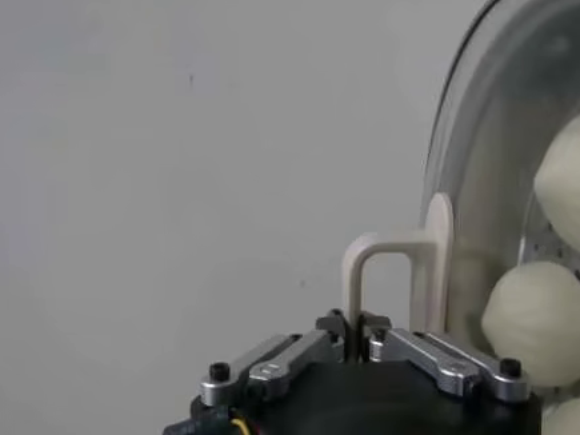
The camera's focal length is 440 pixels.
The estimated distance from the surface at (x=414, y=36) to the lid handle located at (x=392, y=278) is 27.2 cm.
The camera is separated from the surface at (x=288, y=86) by 48.7 cm.
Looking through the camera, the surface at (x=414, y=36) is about 47.4 cm away.
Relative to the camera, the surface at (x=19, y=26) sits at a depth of 50.1 cm.
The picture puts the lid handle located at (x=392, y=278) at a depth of 50.8 cm.
